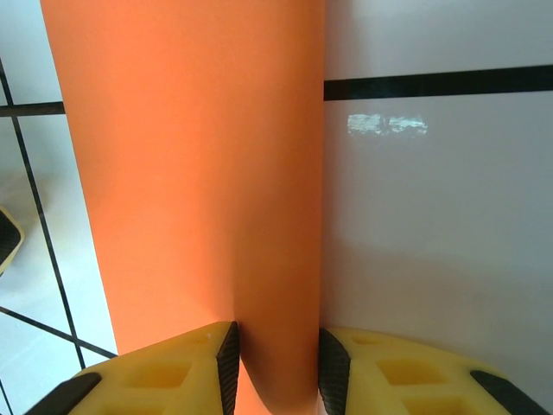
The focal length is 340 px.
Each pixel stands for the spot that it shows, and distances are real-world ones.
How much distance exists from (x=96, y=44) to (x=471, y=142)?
95 mm

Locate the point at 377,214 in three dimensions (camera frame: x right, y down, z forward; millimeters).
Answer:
(22, 1, 73)

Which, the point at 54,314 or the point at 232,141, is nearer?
the point at 232,141

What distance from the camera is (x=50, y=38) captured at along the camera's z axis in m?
0.099

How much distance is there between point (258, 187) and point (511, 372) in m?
0.066

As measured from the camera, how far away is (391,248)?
0.242 feet

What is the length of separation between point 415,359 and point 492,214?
0.033m

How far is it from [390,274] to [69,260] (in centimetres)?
12.3

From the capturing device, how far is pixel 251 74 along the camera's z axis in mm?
71

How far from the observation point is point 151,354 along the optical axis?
0.232 ft

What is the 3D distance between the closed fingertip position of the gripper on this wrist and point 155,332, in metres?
0.052

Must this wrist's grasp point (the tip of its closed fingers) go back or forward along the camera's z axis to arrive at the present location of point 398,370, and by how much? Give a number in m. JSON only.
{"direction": "back", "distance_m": 0.022}

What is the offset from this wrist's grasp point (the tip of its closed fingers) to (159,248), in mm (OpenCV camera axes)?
(-38, -23, 11)

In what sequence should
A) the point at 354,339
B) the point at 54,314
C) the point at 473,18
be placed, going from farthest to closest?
the point at 54,314 > the point at 354,339 > the point at 473,18

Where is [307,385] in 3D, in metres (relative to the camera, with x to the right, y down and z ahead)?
(0.008, 0.046, 0.090)

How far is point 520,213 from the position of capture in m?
0.061

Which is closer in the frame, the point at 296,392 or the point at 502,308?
the point at 502,308

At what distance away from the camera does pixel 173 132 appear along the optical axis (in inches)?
3.42

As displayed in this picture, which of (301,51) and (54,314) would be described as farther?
(54,314)

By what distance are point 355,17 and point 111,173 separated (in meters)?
0.081

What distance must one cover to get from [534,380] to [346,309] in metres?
0.040

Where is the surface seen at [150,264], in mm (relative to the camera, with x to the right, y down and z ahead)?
(-40, 17, 109)

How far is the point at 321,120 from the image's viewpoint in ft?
0.233

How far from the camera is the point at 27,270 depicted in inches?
6.08

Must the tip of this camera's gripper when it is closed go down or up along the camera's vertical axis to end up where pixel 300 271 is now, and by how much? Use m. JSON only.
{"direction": "up", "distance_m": 0.020}

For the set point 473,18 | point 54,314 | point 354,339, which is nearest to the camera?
point 473,18

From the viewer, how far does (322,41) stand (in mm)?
66
